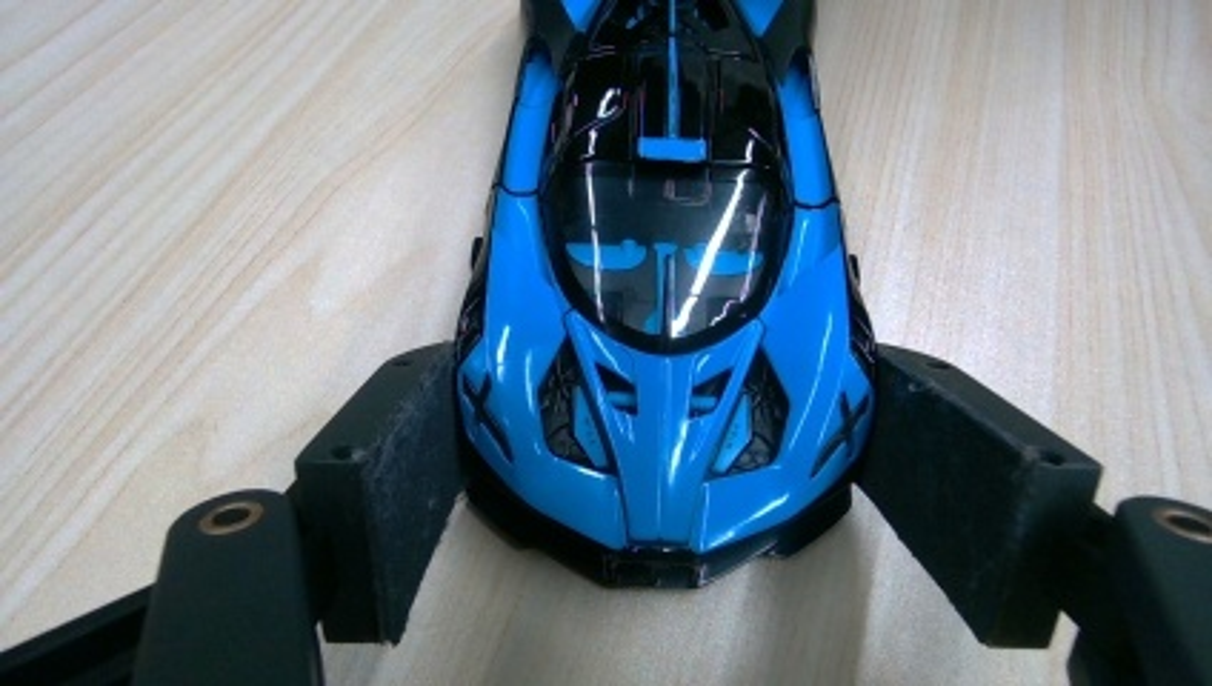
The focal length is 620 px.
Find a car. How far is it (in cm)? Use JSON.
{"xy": [667, 341], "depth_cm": 8.7}
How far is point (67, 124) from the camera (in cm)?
15.5
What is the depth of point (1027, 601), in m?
0.07
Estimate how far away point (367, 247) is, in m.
0.14
